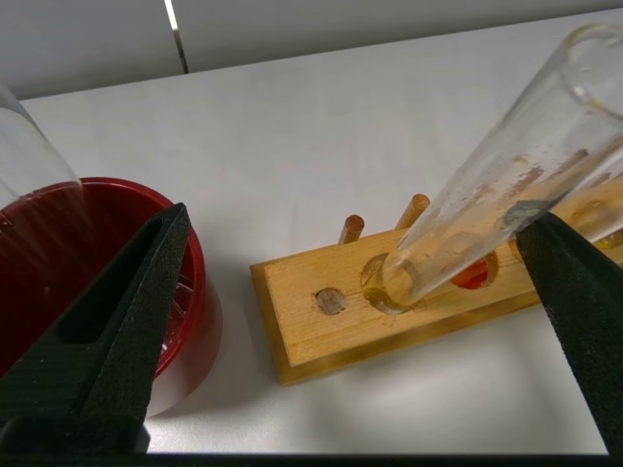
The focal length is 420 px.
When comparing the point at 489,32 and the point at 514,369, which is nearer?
the point at 514,369

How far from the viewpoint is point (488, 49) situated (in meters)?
0.326

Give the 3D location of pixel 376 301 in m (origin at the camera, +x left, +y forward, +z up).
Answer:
(-0.022, 0.143, -0.023)

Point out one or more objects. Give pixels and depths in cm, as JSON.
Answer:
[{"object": "dark red cup", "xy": [4, 285], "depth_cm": 15.0}]

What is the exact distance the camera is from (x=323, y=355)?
0.445 ft

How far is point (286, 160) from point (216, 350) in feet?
0.412

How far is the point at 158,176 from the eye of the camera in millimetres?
259

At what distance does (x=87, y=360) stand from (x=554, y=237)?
0.336 feet

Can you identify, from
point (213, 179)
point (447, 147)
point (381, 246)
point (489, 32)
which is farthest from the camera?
point (489, 32)

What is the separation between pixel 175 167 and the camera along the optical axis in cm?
26.3

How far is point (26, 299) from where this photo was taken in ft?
0.523

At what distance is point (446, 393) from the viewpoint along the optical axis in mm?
215

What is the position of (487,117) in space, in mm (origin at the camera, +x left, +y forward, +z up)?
(-126, 296, 83)

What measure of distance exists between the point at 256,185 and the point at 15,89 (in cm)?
17.5

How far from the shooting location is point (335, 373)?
216 mm

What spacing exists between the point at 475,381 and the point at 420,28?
265 mm

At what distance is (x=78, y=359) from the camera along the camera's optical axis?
0.071 metres

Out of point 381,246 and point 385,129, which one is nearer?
point 381,246
